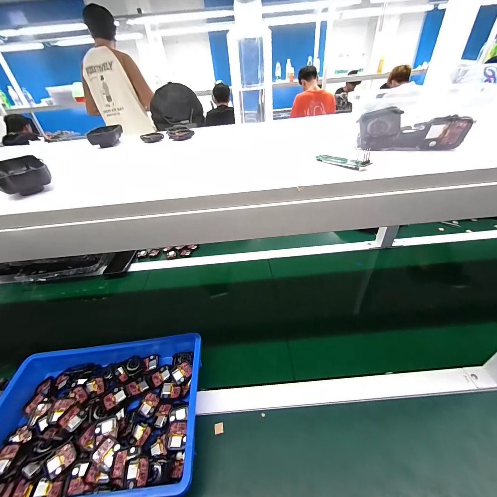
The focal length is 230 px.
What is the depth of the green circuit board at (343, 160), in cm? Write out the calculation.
Endpoints: (316, 160), (370, 154)
Actual size ≈ 6.2 cm
Size in pixels = √((370 - 316)² + (160 - 154)²) = 54 px
Depth = focal length · actual size / size in pixels = 230 · 6.2 / 54 = 26.4 cm
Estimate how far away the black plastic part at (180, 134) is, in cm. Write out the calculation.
Endpoints: (168, 136), (194, 132)
Actual size ≈ 5.3 cm
Size in pixels = √((194 - 168)² + (136 - 132)²) = 26 px
Depth = focal length · actual size / size in pixels = 230 · 5.3 / 26 = 46.9 cm
